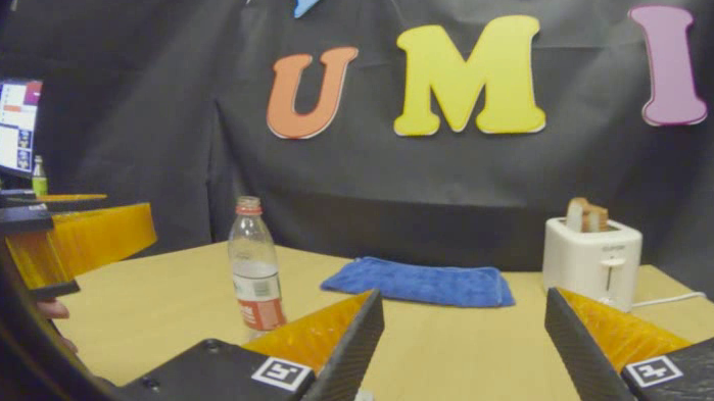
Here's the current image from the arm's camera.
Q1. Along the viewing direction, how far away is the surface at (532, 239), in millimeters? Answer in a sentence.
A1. The distance between the lens and the surface at (532, 239) is 596 millimeters.

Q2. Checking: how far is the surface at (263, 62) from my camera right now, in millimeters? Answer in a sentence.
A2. The estimated depth of the surface at (263, 62) from the camera is 1027 millimeters.

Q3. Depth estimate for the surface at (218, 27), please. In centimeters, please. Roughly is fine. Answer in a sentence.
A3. Relative to the camera, the surface at (218, 27) sits at a depth of 106 centimeters.

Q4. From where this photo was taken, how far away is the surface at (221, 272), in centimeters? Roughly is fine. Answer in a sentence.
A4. From the lens, the surface at (221, 272) is about 68 centimeters away.

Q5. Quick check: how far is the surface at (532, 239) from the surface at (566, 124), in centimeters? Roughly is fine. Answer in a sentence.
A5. The distance of the surface at (532, 239) from the surface at (566, 124) is about 28 centimeters.

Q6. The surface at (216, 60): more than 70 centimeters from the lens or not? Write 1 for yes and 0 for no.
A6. 1

